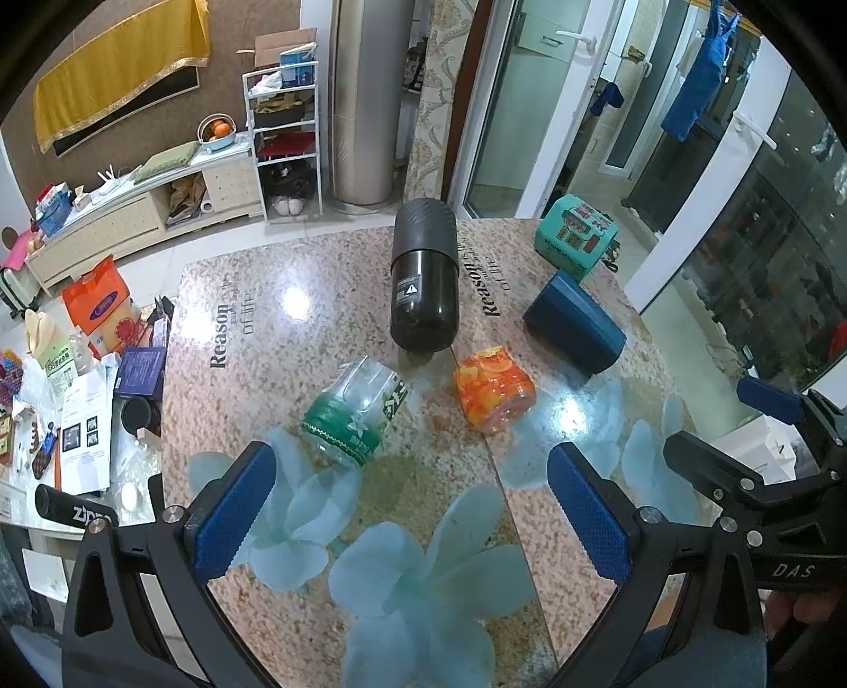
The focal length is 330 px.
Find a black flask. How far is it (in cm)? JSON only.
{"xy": [422, 281], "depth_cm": 30.0}
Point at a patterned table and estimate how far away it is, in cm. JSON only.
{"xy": [318, 609], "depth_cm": 20.0}
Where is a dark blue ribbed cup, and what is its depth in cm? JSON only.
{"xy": [575, 329], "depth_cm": 32.4}
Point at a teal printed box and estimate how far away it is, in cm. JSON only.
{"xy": [576, 238], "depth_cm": 37.5}
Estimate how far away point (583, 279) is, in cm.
44.3
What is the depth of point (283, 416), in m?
0.286
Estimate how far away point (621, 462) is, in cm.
29.9
